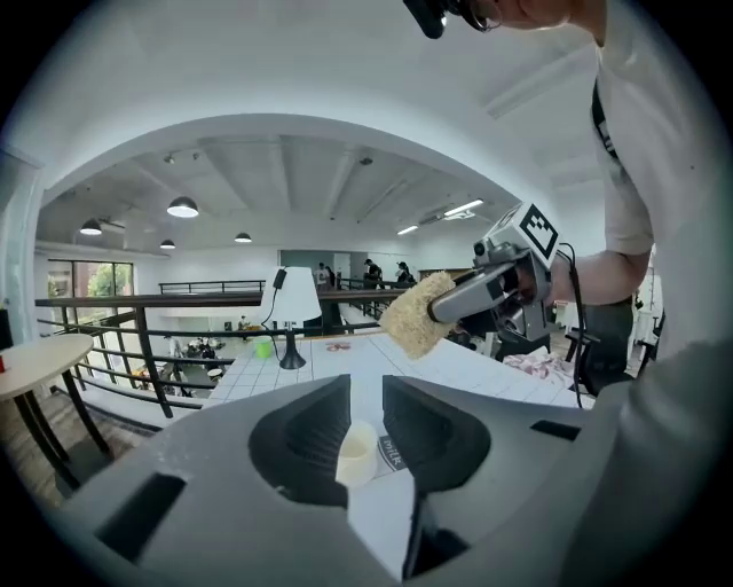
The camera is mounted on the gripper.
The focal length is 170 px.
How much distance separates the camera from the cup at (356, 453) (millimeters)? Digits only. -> 213
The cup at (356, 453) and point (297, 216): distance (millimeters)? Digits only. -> 6738
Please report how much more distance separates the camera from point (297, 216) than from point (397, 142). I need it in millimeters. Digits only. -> 4602
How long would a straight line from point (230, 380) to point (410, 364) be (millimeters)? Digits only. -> 656
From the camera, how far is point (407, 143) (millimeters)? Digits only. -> 1103
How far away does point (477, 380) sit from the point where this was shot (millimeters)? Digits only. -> 498
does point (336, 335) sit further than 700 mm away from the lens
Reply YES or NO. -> YES
